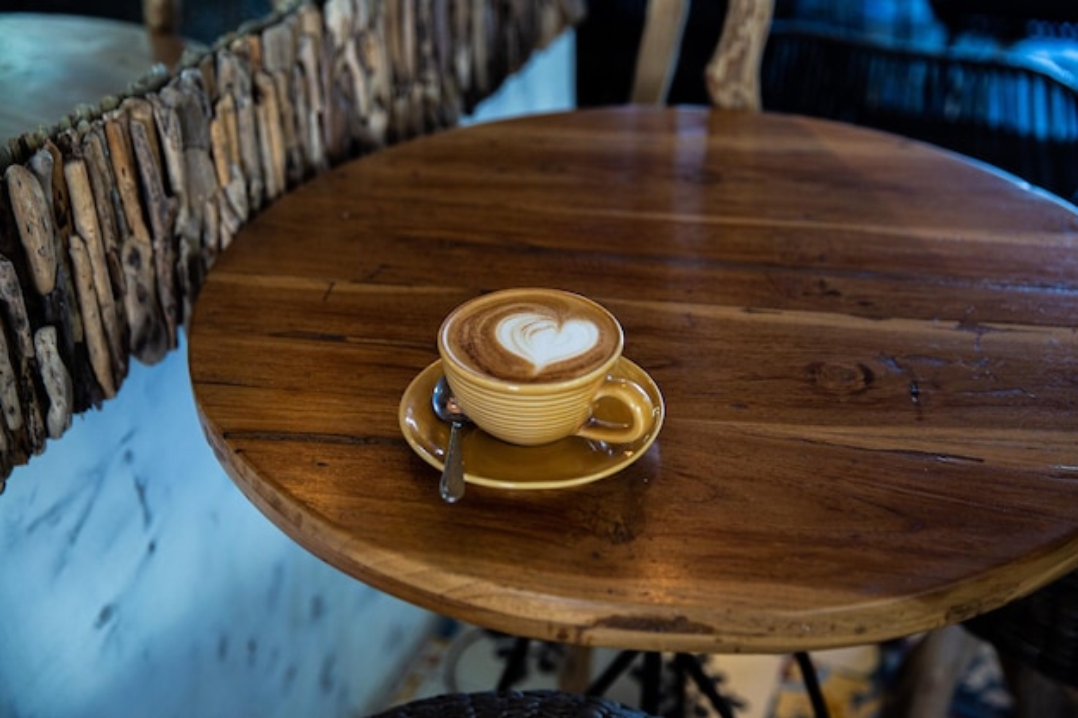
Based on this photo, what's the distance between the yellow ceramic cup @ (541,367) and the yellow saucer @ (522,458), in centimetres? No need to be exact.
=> 6 centimetres
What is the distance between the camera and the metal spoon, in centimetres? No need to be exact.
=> 93 centimetres
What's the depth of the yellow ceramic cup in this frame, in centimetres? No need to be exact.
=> 91 centimetres
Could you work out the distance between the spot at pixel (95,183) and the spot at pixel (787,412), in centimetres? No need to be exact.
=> 47 centimetres
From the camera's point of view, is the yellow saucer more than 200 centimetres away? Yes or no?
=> No
